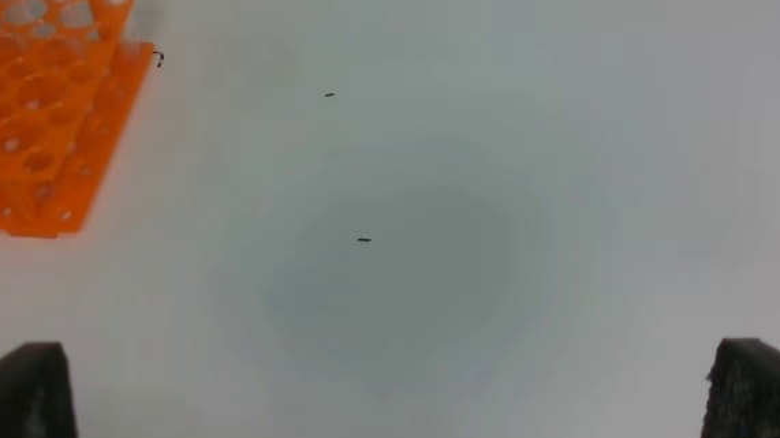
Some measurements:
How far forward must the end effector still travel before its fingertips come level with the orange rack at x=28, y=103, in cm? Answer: 38.6 centimeters
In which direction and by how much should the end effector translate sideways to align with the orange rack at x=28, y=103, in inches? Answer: left by 8.0 inches
